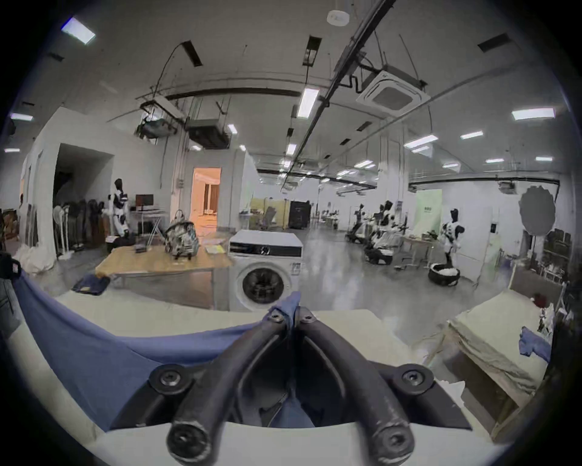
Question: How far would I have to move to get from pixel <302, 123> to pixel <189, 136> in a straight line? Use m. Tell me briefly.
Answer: About 4.82 meters apart.

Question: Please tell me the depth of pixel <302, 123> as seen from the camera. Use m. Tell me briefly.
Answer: Estimated at 6.72 meters.

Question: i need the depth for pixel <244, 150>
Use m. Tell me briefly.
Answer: 5.78 meters.

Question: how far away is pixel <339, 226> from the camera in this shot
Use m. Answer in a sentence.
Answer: Its depth is about 7.52 meters.

